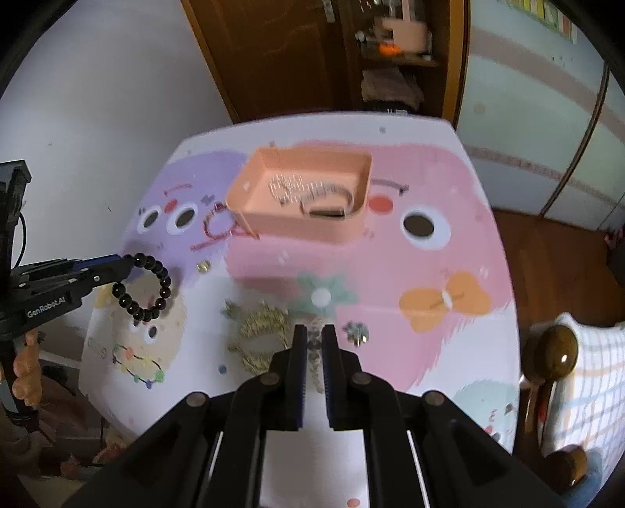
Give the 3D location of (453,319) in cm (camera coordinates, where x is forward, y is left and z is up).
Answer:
(21.8, -14.9, -5.3)

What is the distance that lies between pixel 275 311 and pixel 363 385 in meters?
0.189

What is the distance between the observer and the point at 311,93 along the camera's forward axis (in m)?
1.225

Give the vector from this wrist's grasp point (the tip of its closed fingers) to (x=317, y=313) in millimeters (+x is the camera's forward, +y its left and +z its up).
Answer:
(118, -4, -10)

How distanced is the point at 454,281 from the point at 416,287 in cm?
4.8

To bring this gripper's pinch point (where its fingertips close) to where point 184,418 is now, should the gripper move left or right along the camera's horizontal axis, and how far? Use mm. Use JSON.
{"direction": "left", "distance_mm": 41}

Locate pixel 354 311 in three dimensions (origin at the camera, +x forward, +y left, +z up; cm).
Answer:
(24.2, -4.2, -4.4)

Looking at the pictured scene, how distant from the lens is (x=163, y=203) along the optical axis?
39.3 centimetres

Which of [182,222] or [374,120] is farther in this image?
[374,120]

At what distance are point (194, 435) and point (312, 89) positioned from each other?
1.644 m

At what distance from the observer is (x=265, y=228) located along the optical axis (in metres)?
0.290

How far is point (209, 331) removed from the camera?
25.6 centimetres

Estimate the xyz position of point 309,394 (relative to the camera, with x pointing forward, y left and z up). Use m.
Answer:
(0.210, 0.003, -0.122)

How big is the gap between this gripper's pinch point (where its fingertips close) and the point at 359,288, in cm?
13.4

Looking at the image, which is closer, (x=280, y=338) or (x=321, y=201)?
(x=280, y=338)

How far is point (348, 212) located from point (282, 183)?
117 mm

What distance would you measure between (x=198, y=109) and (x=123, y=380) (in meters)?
1.458

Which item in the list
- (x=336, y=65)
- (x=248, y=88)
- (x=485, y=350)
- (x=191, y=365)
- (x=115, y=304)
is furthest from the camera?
(x=248, y=88)

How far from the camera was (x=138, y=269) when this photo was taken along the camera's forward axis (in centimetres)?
32.5

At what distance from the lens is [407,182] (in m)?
0.314

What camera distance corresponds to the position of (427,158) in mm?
335

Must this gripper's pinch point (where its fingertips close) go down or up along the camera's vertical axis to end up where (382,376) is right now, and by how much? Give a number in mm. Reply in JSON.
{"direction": "down", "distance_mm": 66}

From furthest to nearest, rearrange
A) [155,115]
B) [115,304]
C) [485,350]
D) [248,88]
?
[248,88], [155,115], [115,304], [485,350]

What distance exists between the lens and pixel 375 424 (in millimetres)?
56

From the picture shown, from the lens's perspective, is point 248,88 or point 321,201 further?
point 248,88

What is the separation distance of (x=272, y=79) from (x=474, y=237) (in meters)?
1.525

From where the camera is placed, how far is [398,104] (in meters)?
0.876
